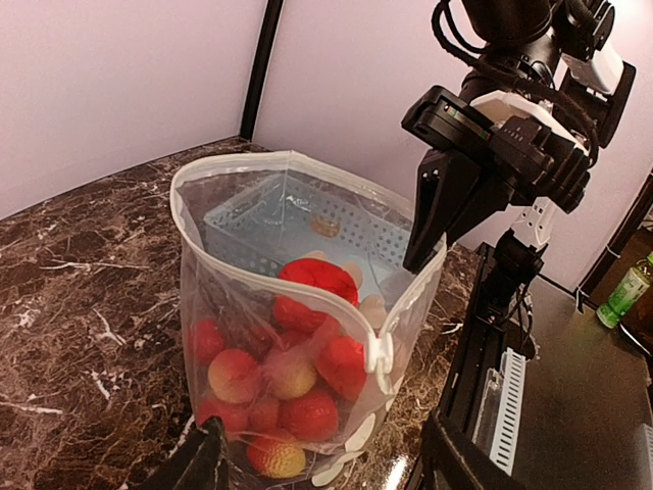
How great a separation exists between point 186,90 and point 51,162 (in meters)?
0.36

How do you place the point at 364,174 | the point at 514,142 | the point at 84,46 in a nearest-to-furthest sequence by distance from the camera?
the point at 514,142 → the point at 84,46 → the point at 364,174

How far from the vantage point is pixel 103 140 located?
58.9cm

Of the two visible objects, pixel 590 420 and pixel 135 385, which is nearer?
pixel 135 385

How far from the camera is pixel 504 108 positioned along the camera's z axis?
15.6 cm

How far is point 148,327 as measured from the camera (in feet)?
1.25

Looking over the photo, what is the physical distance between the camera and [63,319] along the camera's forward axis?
0.34 metres

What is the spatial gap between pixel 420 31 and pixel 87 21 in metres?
0.69

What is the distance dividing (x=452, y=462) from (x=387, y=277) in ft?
0.68

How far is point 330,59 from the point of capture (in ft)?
2.64

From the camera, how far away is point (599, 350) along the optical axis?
0.56m

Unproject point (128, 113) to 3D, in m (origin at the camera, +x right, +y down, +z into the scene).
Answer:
(-0.391, -0.274, 0.614)

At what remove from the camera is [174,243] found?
51.2 centimetres

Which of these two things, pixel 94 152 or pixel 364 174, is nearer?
pixel 94 152

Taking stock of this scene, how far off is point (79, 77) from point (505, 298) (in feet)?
2.86

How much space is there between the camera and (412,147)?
796 millimetres

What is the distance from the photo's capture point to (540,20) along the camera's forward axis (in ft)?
0.48

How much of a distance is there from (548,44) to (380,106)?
65.4 cm

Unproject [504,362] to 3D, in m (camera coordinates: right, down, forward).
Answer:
(0.293, 0.182, 0.475)

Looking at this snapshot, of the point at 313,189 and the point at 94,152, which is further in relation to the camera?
the point at 94,152

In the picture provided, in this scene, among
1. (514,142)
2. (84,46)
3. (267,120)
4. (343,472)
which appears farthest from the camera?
(267,120)

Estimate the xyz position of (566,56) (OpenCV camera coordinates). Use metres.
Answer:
(0.196, -0.150, 0.198)

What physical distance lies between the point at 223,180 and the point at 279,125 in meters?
0.77
